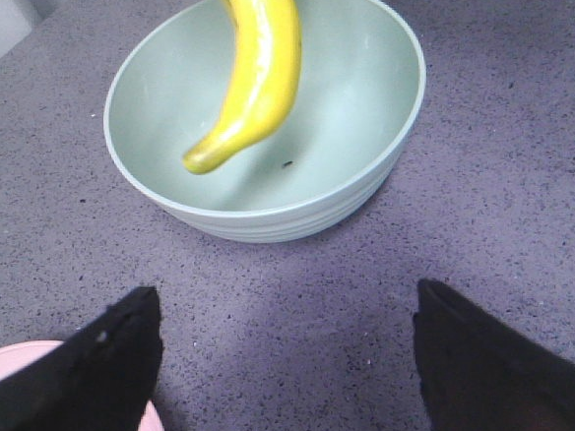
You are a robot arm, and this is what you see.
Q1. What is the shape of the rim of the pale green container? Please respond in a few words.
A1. Round, appearing oval at this angle

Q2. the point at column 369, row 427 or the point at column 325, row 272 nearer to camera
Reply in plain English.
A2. That's the point at column 369, row 427.

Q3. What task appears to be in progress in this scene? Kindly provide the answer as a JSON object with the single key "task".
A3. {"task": "placing a banana into a bowl or removing it from the bowl"}

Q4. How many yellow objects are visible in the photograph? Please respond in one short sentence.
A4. There is one yellow object visible.

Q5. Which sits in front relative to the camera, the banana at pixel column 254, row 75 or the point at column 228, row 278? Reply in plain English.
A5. It looks like the banana at pixel column 254, row 75 is nearer.

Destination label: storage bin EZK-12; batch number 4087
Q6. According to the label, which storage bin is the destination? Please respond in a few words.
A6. Storage bin EZK-12

